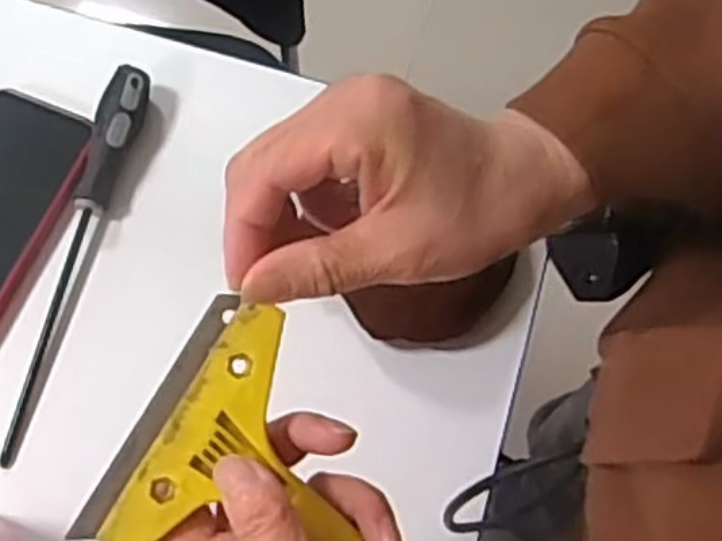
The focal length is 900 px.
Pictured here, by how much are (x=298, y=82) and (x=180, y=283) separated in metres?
0.146

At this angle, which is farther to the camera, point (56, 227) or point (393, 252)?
point (56, 227)

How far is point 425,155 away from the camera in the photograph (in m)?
0.283

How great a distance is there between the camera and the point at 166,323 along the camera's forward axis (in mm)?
524

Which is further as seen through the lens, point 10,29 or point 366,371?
point 10,29

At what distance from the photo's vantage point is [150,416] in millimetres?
315

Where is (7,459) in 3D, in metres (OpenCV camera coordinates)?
(-0.189, 0.101, 0.476)

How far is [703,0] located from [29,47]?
41.4 centimetres

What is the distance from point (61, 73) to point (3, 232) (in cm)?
11.6

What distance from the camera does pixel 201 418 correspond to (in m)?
0.315

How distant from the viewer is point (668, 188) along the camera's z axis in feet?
1.054

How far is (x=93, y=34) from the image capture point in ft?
1.864

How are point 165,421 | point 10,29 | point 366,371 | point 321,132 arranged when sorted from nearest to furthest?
1. point 321,132
2. point 165,421
3. point 366,371
4. point 10,29

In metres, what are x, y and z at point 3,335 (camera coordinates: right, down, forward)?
(-0.201, 0.037, 0.497)

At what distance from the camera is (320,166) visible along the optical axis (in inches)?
11.09

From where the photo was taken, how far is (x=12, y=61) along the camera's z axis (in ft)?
1.836

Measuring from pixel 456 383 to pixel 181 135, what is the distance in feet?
0.730

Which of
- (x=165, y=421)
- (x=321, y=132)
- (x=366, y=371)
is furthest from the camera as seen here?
(x=366, y=371)

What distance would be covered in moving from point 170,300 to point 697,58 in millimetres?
324

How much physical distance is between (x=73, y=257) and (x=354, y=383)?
0.582 ft

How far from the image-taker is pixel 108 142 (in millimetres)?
515

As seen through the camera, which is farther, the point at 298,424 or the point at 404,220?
the point at 298,424

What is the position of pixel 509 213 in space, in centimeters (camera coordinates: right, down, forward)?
(4.9, -1.9, 29.9)
